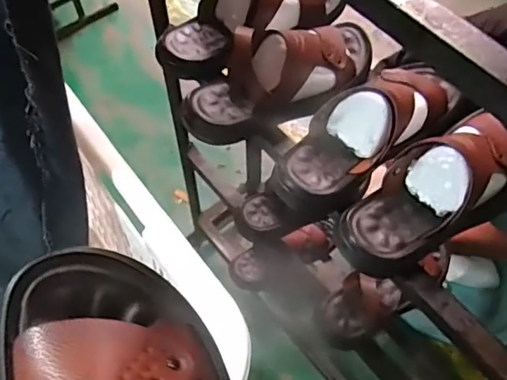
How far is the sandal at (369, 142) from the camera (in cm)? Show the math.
Edges: (287, 206), (432, 71)
Real size ≈ 23.3 cm
Size in pixels = √((432 - 287)² + (206 - 71)²) = 198 px
Focal length ≈ 510 px
Distance from the camera = focal length · real size / size in pixels = 510 · 23.3 / 198 = 60.0 cm
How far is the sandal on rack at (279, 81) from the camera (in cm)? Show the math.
Edges: (192, 134), (361, 28)
Real size ≈ 25.3 cm
Size in pixels = √((361 - 192)² + (134 - 28)²) = 199 px
Distance from the camera = focal length · real size / size in pixels = 510 · 25.3 / 199 = 64.8 cm
